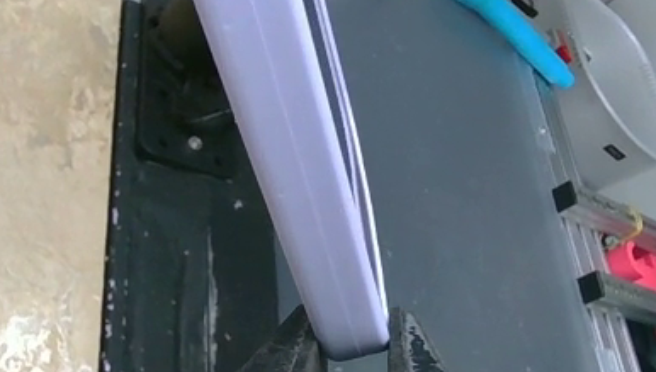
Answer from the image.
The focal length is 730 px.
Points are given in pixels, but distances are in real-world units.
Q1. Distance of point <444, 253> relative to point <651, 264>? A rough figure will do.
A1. Around 41 cm, point to point.

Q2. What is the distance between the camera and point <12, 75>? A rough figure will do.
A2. About 44 cm from the camera.

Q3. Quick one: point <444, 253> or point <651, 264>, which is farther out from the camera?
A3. Point <651, 264> is the farther one.

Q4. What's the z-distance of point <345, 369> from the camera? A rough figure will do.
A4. The camera is 49 cm from point <345, 369>.

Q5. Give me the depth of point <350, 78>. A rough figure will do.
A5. It's about 66 cm away.

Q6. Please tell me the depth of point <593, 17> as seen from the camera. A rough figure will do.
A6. Depth: 126 cm.

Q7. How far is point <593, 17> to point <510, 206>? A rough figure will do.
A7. I get 67 cm.

